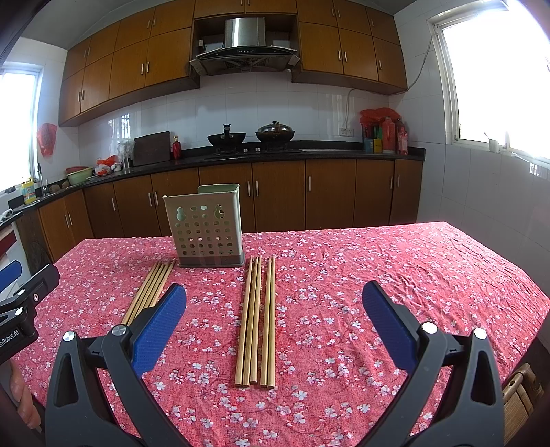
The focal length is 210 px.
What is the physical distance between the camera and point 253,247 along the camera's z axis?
1.506 feet

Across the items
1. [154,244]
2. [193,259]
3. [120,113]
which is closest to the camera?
[193,259]

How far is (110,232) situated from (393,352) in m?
2.020

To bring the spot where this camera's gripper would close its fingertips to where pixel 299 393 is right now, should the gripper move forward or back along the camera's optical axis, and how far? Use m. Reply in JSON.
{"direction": "forward", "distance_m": 0.029}

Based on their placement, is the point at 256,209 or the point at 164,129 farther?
the point at 164,129

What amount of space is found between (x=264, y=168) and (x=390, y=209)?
3.786 ft

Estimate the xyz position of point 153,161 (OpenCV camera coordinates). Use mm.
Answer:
(-1169, -595, 1745)

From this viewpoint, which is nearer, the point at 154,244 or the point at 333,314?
the point at 333,314

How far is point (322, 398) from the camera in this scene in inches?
5.89

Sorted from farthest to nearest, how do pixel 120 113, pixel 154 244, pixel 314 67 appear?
1. pixel 120 113
2. pixel 314 67
3. pixel 154 244

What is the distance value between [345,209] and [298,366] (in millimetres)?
1562

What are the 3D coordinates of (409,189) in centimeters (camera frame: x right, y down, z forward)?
(122.3, -31.0, 162.7)

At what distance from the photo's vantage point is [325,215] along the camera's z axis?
5.343ft

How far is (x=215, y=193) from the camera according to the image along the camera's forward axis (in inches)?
13.02

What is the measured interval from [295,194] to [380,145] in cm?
104.7

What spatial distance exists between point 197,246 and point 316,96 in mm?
2006

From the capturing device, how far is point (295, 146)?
1.950 meters

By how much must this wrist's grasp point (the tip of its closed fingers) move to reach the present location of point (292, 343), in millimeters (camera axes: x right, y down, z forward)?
(20, 105, 93)

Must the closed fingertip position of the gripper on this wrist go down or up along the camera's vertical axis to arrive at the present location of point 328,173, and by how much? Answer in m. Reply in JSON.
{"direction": "up", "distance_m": 0.407}

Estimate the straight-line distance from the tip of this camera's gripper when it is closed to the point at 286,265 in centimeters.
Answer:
26.3

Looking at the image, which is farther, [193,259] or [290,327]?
[193,259]

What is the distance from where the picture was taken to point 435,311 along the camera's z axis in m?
0.229

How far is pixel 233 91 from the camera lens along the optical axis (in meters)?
1.702

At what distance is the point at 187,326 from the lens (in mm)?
244

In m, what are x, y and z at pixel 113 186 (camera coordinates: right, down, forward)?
(-1.280, -0.298, 1.320)

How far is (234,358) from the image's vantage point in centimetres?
20.2

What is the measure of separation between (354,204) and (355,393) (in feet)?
5.283
